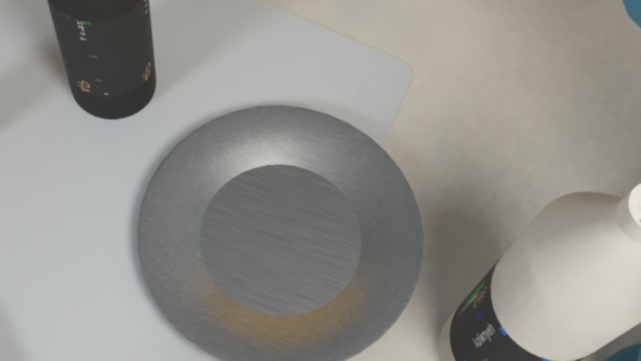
The direct distance between the spot at (x=459, y=319) and the plate at (x=280, y=237) works out to 17.1 cm.
Along the camera's viewing axis, the plate at (x=280, y=237) is 77.6 cm out.
The spot at (x=342, y=139) is at a depth of 80.9 cm.
The spot at (x=338, y=233) lies at roughly 78.4 cm from the camera.
Measured from the camera, the spot at (x=531, y=321) is 56.9 cm away.
The spot at (x=459, y=319) has a depth from the camera of 69.5 cm.
The direct distance between the spot at (x=178, y=16) and the spot at (x=342, y=139) works out to 19.9 cm.
